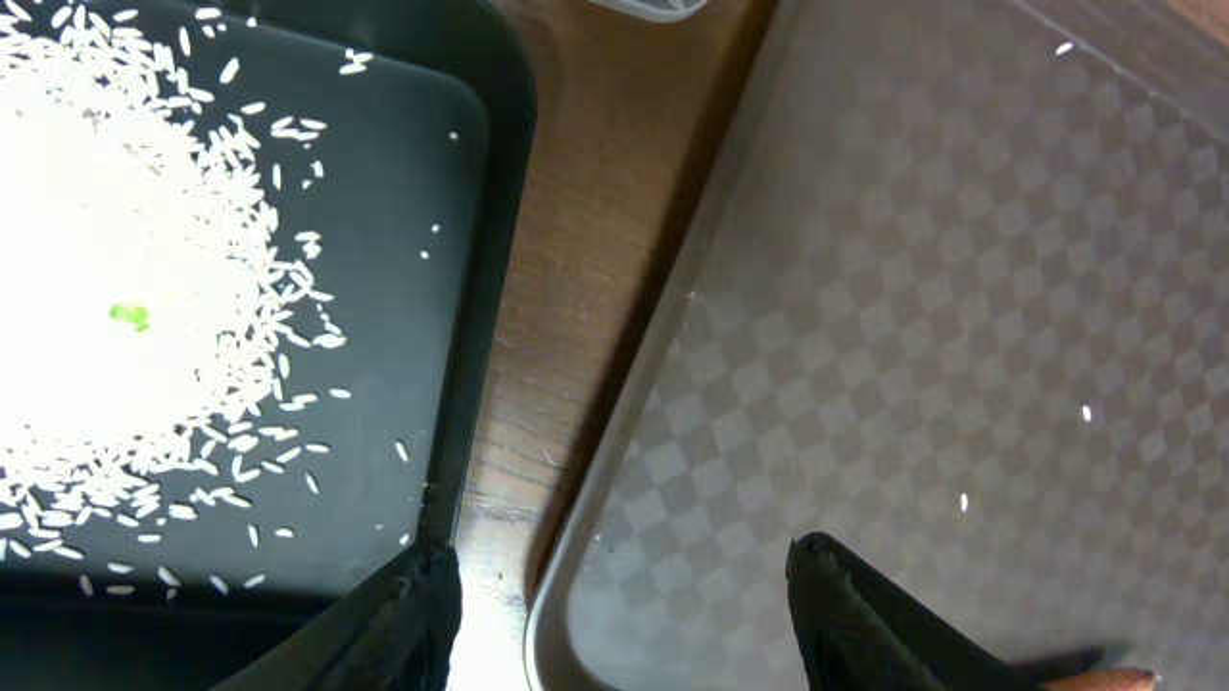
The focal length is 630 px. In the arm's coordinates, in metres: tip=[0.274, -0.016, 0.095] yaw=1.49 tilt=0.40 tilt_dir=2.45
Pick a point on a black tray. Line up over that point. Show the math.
Black tray: at (411, 179)
Going straight down, the gripper lands at: (536, 411)
Error right in the picture ≈ -0.035 m
Error up in the picture ≈ 0.070 m
Picture right, in the arm's axes = (cos(yaw), sin(yaw)) = (cos(1.49), sin(1.49)) = (0.081, 0.997)
Picture up, in the arm's axes = (-sin(yaw), cos(yaw)) = (-0.997, 0.081)
Move = error right × picture right + error up × picture up = -0.035 × (0.081, 0.997) + 0.070 × (-0.997, 0.081) = (-0.073, -0.029) m
New position = tip + move = (0.274, -0.016) + (-0.073, -0.029) = (0.201, -0.045) m
Length of the move = √((-0.073)² + (-0.029)²) = 0.079 m
Already lined up (within 0.02 m)? 0.079 ≥ 0.02, so no
